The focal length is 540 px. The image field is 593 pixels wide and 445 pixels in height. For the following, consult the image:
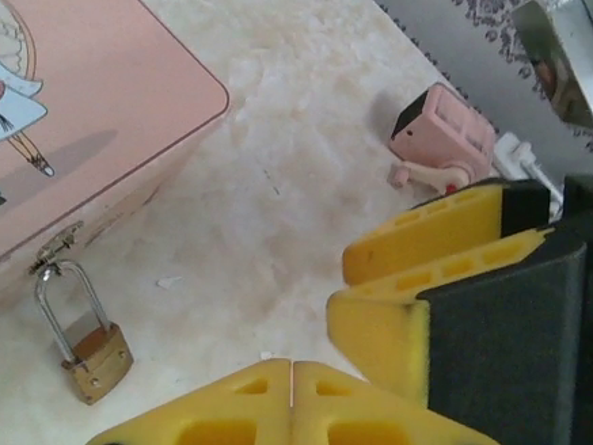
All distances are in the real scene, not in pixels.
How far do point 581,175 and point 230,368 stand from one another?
0.21 m

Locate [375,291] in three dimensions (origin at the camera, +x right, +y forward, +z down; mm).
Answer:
(21, 147, 18)

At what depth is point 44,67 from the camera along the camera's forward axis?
0.740 ft

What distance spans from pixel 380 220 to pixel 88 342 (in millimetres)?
252

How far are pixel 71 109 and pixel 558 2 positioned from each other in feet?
0.61

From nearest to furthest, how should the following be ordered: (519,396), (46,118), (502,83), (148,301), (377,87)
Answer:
1. (519,396)
2. (46,118)
3. (148,301)
4. (377,87)
5. (502,83)

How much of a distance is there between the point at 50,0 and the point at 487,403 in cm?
24.7

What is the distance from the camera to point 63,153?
0.21m

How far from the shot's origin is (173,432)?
0.229 feet

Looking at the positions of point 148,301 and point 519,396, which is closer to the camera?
point 519,396

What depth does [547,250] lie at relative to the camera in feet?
0.42

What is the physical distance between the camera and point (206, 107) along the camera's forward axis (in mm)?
266

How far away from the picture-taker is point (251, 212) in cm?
36.4

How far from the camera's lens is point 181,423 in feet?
0.23

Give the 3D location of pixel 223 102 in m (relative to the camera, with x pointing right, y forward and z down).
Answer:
(-0.038, 0.273, -0.062)

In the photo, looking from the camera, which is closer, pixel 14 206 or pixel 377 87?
pixel 14 206

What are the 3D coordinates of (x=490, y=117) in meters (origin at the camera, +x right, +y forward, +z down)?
(0.247, 0.676, -0.134)

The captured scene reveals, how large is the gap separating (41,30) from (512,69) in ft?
1.83

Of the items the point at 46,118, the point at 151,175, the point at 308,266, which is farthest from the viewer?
the point at 308,266

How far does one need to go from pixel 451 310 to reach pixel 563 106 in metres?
0.07

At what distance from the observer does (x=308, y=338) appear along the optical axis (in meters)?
0.34

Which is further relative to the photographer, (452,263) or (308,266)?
(308,266)

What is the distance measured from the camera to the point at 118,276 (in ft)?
0.96
